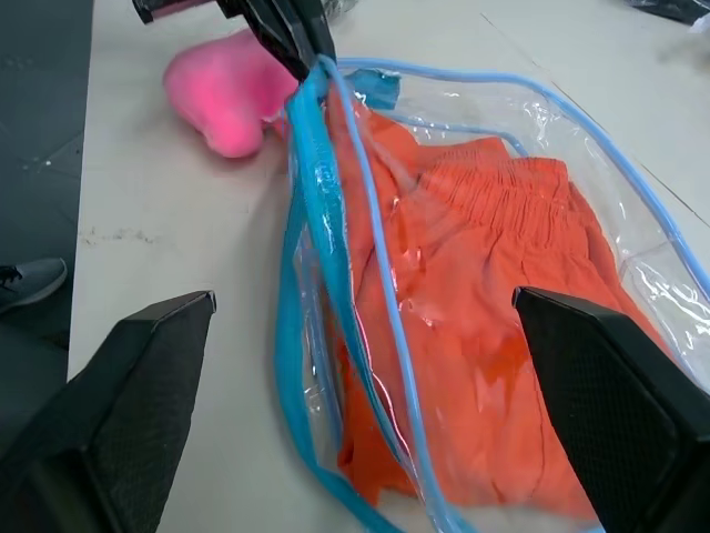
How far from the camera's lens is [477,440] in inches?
6.04

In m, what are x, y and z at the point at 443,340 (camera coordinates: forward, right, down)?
(0.169, 0.037, 0.029)

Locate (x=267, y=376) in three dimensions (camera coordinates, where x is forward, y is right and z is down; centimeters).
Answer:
(19.3, -3.5, 4.9)

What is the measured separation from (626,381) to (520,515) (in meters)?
0.123

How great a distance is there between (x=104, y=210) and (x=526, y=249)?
0.723 ft

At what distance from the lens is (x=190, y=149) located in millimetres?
275

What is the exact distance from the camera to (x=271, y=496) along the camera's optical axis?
0.162 metres

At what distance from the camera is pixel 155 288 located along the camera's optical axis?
0.212 metres

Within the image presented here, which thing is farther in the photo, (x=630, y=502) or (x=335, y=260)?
(x=335, y=260)

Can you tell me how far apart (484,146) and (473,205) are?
7.4cm

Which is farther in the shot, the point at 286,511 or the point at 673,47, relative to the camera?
the point at 673,47

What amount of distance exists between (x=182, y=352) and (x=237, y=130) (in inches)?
7.70

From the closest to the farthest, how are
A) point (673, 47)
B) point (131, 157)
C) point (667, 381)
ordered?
1. point (667, 381)
2. point (131, 157)
3. point (673, 47)

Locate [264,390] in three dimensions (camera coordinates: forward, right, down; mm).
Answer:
(189, -36, 54)

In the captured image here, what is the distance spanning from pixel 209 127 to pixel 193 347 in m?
0.193

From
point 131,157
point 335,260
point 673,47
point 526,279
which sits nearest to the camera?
point 335,260

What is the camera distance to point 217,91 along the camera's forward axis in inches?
9.70

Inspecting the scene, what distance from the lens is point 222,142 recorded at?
25.0 centimetres

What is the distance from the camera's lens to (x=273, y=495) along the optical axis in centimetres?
16.2

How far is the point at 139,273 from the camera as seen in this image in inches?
8.52

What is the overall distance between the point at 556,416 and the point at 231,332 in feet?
0.509

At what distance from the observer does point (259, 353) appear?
20.0 cm

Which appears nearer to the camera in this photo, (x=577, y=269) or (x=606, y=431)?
(x=606, y=431)
